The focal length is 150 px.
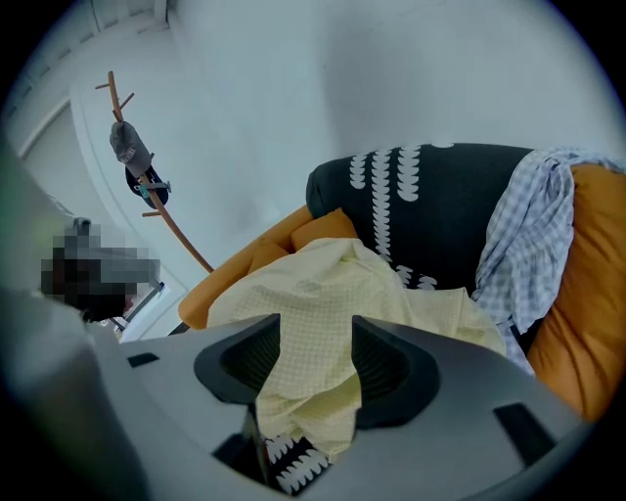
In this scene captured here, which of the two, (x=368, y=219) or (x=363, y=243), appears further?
(x=363, y=243)

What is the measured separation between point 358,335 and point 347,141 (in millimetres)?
446

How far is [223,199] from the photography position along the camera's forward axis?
0.996 metres

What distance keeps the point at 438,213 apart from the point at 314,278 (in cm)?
26.0

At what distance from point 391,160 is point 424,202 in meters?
0.111

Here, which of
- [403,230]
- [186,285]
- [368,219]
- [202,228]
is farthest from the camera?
[186,285]

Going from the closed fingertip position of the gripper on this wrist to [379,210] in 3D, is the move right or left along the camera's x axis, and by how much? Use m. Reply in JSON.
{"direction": "right", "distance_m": 0.164}

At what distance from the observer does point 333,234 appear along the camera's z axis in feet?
1.176

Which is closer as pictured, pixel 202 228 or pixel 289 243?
pixel 289 243

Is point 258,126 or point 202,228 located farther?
point 202,228

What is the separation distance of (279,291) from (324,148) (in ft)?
1.480

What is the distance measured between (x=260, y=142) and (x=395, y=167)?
70.4 cm

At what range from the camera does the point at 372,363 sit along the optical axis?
0.066 meters

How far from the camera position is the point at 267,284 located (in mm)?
201

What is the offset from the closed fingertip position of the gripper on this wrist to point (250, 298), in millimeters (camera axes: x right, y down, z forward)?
(-78, 20, 79)

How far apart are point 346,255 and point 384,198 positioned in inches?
7.17

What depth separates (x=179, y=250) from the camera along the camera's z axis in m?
1.108

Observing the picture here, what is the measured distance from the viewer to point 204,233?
105.4 centimetres

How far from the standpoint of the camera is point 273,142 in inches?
23.12

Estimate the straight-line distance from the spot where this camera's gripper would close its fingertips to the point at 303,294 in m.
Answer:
0.077

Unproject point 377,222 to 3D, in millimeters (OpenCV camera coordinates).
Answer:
(159, -57, 353)

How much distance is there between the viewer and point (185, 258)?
1.172m

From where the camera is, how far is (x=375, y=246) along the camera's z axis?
1.295 feet

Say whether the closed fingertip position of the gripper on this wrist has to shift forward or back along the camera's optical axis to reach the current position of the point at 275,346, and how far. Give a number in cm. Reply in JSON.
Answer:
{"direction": "back", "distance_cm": 2.3}

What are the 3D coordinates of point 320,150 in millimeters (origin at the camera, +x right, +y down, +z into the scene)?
(22, -316, 442)

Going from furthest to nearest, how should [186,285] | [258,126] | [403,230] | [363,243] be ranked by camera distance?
[186,285] > [258,126] > [363,243] > [403,230]

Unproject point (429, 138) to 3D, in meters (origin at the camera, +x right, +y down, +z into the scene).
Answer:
(0.234, -0.216, 0.213)
